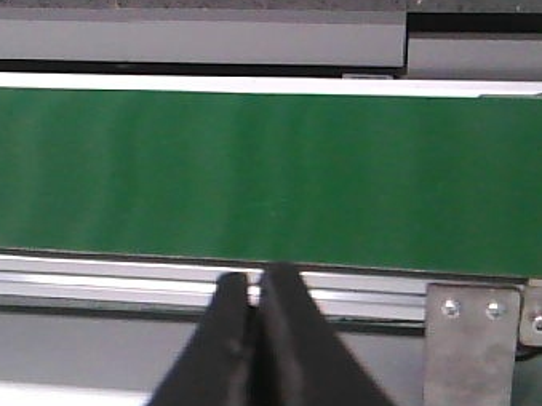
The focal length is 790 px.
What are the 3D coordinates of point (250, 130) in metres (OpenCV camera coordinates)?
(-0.011, -0.037, 0.397)

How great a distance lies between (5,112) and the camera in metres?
0.420

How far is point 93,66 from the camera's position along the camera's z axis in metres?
0.639

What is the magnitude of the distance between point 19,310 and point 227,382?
33.5cm

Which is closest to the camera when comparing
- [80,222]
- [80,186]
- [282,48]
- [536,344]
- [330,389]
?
[330,389]

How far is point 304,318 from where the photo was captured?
98mm

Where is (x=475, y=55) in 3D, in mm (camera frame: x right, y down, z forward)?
(156, -113, 597)

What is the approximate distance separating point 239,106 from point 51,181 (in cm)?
11.0

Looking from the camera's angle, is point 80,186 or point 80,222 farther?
point 80,186

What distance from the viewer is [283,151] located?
37.8 cm

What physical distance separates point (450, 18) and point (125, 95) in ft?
0.929

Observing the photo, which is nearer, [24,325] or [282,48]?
[24,325]

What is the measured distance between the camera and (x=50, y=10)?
61.0 centimetres

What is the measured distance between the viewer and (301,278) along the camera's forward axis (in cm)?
10.8

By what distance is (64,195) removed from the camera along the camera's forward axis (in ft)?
1.150

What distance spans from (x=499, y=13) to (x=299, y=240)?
32.1 centimetres

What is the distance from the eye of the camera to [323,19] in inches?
23.23

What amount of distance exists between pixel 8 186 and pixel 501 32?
39.3 centimetres

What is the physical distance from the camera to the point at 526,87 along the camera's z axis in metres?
0.588

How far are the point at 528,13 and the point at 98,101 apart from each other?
1.108ft

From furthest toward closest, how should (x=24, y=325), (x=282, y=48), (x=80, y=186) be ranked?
(x=282, y=48) → (x=24, y=325) → (x=80, y=186)

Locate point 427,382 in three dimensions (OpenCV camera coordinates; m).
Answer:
(0.061, 0.070, 0.323)

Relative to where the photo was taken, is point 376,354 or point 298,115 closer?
point 376,354
